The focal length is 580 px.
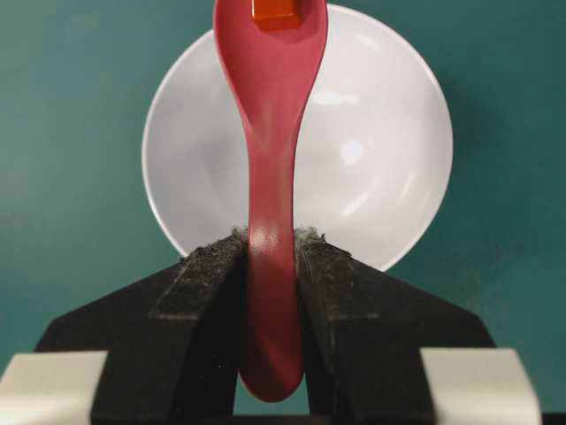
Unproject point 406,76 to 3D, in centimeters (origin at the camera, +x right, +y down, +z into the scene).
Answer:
(6.4, -7.3, 29.1)

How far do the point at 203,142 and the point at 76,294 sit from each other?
0.124 metres

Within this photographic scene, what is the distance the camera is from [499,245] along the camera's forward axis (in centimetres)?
32.6

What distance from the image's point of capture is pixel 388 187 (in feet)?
1.031

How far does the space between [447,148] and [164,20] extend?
0.704 feet

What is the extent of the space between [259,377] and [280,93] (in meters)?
0.078

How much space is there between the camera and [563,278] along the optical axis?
12.53 inches

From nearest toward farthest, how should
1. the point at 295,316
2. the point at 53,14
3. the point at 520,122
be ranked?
1. the point at 295,316
2. the point at 520,122
3. the point at 53,14

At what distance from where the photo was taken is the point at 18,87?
15.32 inches

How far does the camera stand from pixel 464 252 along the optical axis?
12.92 inches

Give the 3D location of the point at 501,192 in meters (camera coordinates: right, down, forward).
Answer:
(0.128, -0.016, 0.332)

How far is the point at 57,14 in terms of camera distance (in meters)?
0.396

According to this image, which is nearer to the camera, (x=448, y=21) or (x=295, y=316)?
(x=295, y=316)

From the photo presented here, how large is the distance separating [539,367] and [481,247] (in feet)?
0.232

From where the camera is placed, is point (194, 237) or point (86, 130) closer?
point (194, 237)

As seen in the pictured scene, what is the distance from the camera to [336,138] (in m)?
0.343

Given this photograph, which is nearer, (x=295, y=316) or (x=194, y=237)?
(x=295, y=316)

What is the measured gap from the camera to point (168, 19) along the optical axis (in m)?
0.383

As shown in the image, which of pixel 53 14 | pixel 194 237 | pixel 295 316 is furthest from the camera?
pixel 53 14

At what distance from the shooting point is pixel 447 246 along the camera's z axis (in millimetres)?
330

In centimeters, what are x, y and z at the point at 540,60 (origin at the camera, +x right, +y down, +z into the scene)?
(15.7, -9.6, 34.4)

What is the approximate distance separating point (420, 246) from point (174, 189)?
0.470 ft

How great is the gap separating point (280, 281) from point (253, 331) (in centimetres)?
1.5
